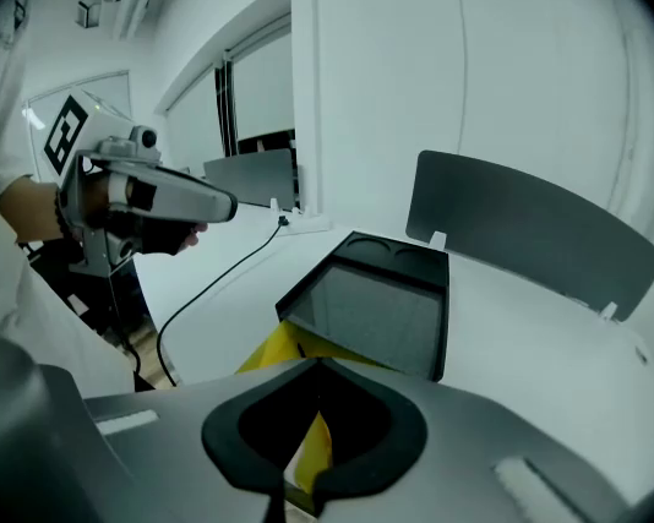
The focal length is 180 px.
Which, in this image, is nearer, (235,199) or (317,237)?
(235,199)

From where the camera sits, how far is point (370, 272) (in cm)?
30.1

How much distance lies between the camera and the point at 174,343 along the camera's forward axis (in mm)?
244

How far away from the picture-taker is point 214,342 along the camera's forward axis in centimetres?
25.5

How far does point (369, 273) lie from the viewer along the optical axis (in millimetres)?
302

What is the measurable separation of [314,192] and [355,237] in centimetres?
41.1

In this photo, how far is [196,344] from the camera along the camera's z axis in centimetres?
24.8

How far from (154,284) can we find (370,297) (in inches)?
20.65

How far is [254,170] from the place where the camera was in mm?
746

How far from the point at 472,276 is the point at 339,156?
54.7 cm

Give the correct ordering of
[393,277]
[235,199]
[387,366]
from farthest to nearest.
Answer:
[393,277] → [387,366] → [235,199]

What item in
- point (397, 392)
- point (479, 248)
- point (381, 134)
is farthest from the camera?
point (381, 134)

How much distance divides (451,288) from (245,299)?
42.3 cm

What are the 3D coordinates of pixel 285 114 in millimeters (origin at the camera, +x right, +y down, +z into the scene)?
(-201, -748, 787)

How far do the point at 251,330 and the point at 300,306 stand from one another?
4.21 inches

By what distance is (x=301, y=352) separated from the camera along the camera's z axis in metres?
0.241

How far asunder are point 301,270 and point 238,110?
1.223 m

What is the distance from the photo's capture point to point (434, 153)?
1.193 ft

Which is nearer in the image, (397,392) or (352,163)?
(397,392)

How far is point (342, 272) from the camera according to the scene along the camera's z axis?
12.04 inches

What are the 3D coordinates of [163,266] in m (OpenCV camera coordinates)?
(-0.491, 0.011, 0.443)

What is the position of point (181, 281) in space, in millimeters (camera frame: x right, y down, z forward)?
(-364, 47, 388)
